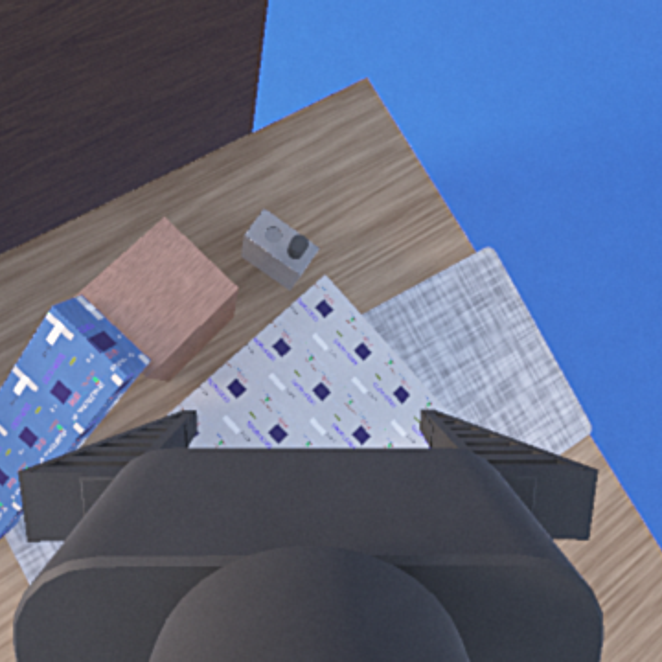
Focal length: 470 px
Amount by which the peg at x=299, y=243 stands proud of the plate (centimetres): 2.3
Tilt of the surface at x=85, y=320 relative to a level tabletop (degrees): 52
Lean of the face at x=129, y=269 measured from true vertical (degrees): 90
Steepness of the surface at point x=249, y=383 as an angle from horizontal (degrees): 0
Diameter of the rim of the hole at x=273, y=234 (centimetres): 1.6
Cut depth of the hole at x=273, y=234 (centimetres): 0.4
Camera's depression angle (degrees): 75
